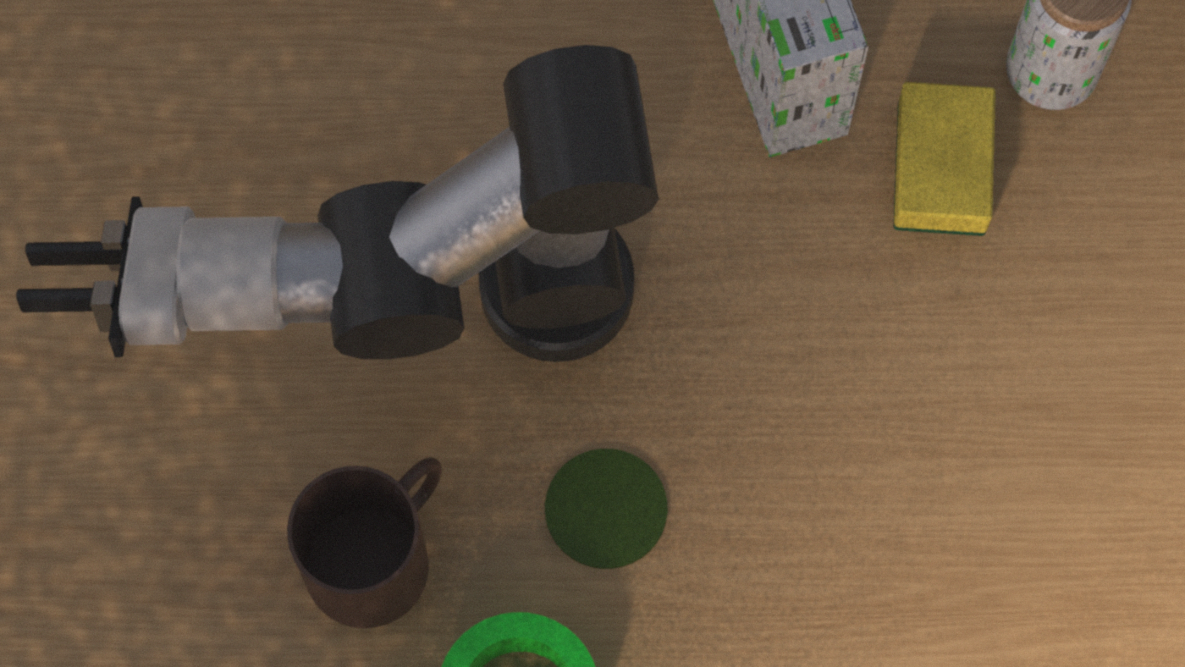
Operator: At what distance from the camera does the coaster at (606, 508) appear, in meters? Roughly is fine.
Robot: About 1.9 metres
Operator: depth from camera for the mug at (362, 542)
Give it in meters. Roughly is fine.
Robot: About 1.9 metres
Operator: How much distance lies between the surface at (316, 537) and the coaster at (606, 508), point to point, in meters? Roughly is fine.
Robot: About 0.2 metres
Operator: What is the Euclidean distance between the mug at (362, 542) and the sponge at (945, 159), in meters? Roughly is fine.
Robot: About 0.5 metres
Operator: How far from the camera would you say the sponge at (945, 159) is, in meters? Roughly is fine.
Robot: About 1.9 metres
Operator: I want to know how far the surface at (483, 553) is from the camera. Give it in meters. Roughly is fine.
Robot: About 1.9 metres
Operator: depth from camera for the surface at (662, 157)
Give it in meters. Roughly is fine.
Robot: About 2.0 metres
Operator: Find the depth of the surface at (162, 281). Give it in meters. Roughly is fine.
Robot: About 1.7 metres
